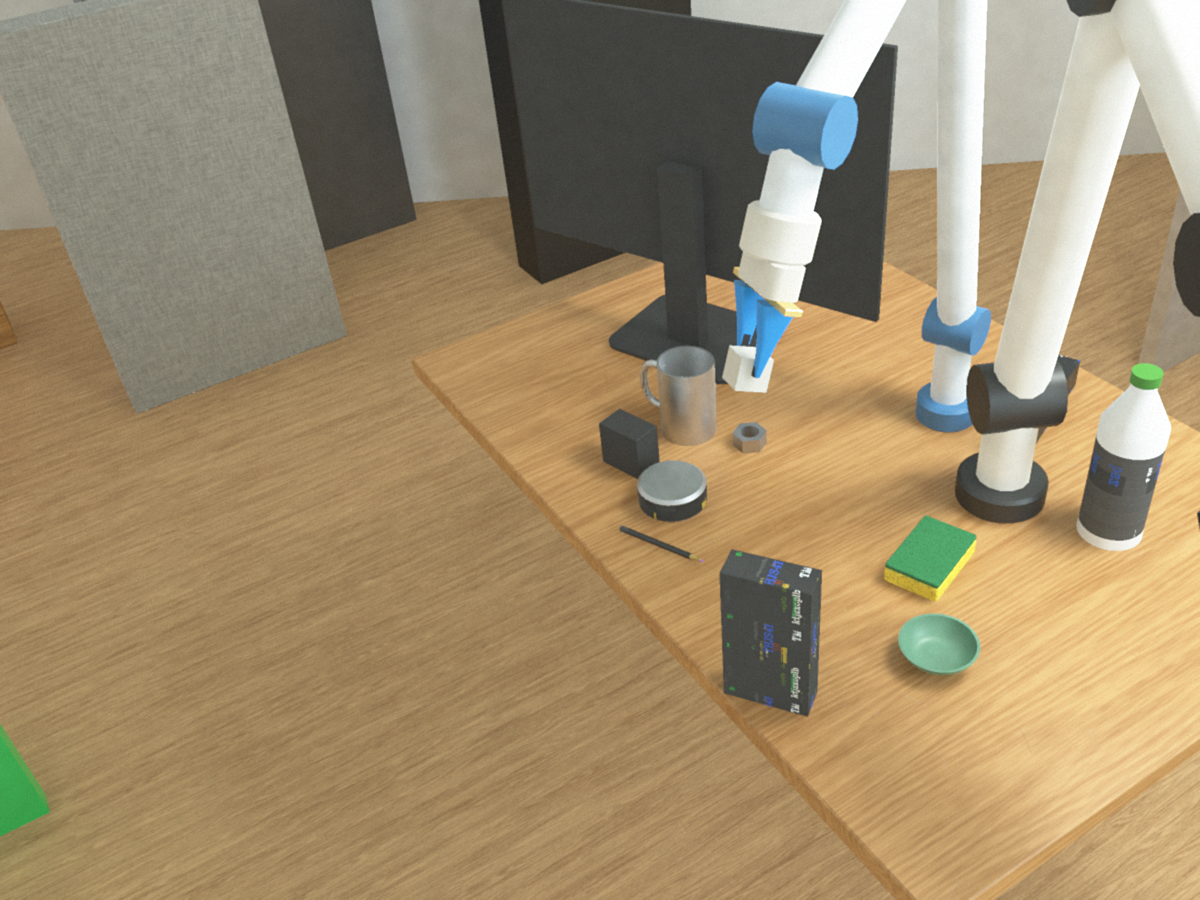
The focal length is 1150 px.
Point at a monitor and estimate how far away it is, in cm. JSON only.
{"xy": [687, 156], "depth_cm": 153.1}
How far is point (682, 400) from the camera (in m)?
1.470
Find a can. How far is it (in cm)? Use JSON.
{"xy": [672, 491], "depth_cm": 139.1}
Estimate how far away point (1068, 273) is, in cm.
112.2
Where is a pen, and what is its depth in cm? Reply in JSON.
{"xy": [659, 543], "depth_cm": 136.2}
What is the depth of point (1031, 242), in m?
1.121
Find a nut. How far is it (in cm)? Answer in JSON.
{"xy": [749, 437], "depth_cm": 148.4}
